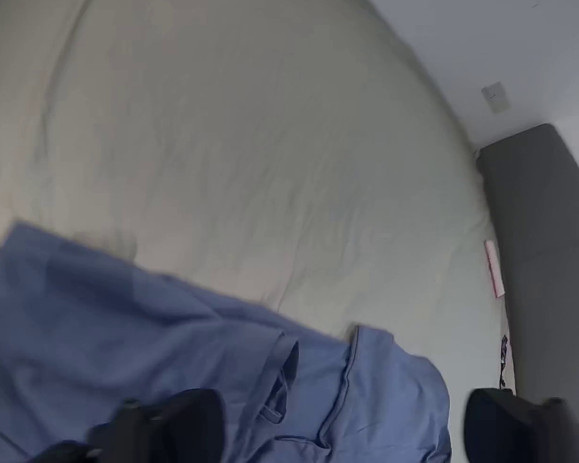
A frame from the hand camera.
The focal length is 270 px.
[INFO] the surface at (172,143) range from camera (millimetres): 201
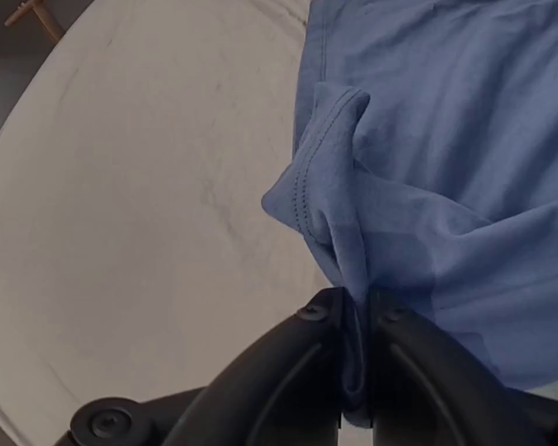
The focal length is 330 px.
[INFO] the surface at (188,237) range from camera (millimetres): 241
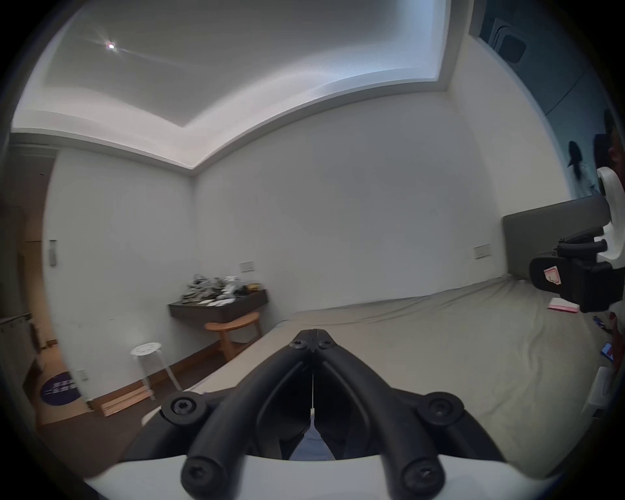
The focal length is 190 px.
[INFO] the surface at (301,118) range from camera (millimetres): 1575
